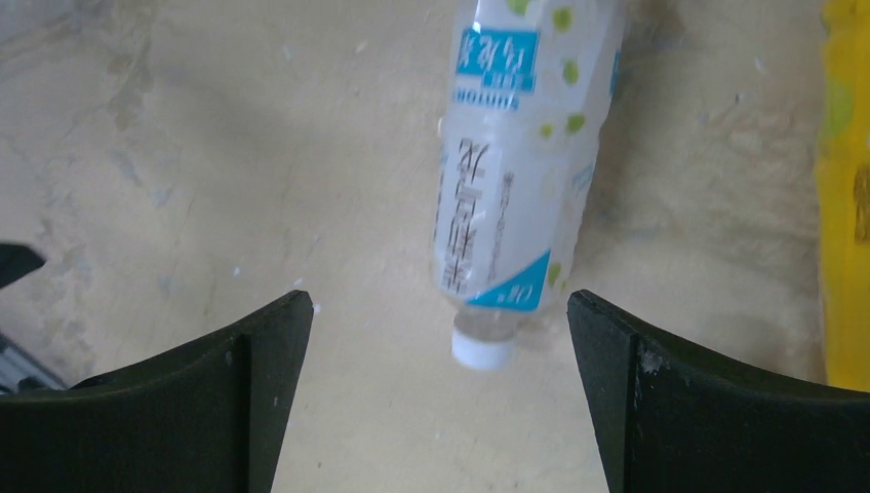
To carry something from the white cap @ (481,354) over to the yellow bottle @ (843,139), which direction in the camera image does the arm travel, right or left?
right

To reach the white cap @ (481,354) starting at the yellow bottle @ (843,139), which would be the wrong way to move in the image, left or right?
right

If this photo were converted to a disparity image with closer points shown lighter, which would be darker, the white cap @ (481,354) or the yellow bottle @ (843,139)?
the white cap

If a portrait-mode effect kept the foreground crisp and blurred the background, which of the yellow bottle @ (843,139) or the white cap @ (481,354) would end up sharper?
the yellow bottle

